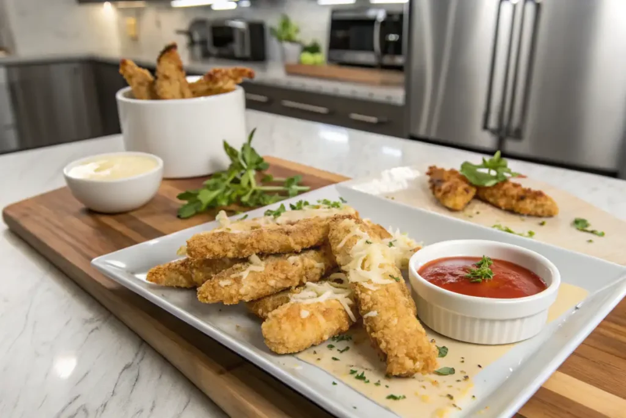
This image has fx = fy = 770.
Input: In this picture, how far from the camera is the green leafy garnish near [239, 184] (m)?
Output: 0.673m.
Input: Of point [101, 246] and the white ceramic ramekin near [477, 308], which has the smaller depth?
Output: The white ceramic ramekin near [477, 308].
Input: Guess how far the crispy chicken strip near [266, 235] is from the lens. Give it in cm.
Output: 49.5cm.
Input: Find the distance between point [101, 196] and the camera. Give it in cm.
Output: 62.8cm.
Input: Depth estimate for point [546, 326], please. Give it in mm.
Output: 463mm.
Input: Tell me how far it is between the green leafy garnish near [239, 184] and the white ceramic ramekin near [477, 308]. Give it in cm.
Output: 28.7cm.
